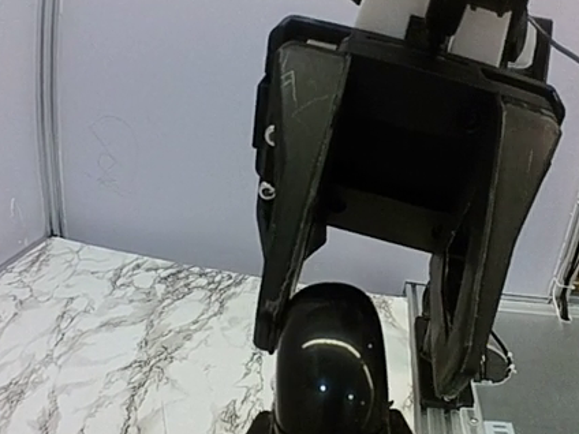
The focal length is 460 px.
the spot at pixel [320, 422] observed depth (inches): 2.8
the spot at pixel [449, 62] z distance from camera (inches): 5.3
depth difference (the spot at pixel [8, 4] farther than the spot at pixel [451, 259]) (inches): 20.5
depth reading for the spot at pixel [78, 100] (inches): 32.2
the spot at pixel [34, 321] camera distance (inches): 23.9
